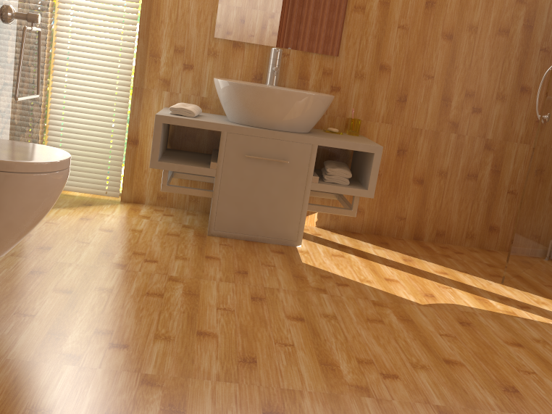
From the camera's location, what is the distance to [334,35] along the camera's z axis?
11.7 ft

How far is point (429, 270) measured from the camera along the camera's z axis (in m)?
3.25

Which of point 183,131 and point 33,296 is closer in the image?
point 33,296

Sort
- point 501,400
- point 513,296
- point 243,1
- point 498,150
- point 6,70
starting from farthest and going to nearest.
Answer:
point 498,150
point 243,1
point 513,296
point 6,70
point 501,400

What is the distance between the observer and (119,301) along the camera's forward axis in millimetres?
2238

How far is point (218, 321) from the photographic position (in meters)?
2.21

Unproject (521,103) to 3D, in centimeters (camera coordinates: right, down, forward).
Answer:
(142, -60, 373)

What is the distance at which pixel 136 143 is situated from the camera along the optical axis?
3.61 metres

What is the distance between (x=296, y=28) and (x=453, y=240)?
5.11ft

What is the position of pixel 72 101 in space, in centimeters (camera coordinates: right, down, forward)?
(-114, -58, 355)

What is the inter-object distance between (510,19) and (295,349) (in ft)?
8.16

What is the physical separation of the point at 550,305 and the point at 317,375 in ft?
5.11

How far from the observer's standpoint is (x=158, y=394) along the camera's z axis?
1676 millimetres

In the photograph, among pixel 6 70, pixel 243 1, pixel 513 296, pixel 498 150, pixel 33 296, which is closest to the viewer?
pixel 33 296

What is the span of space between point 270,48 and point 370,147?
841mm

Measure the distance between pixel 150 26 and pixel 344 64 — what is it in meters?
1.09

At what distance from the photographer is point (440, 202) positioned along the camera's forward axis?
3.82m

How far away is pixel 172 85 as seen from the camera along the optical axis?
3.56 metres

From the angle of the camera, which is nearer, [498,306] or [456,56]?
[498,306]

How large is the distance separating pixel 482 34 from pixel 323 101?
1.11 m

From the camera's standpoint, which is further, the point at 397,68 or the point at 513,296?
the point at 397,68

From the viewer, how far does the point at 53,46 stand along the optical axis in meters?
3.48

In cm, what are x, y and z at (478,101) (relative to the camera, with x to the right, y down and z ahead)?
(116, -60, 371)
